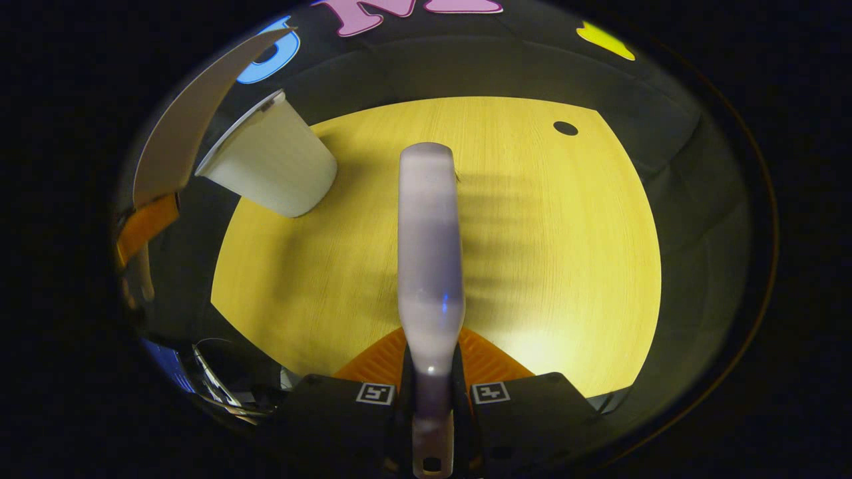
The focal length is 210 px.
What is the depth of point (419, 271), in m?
0.101
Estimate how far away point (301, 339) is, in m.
0.230
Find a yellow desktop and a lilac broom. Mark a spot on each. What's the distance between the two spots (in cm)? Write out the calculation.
Yellow desktop: pixel (553, 267), depth ≈ 18.9 cm
Lilac broom: pixel (430, 246), depth ≈ 10.3 cm
Offset across the image ≈ 12.9 cm
Depth offset = 18.9 - 10.3 = 8.6 cm
Distance = √(offset across the image² + depth offset²) = √(12.9² + 8.6²) = 15.5 cm
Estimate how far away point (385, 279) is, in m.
0.223
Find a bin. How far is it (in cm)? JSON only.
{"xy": [273, 163], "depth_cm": 18.3}
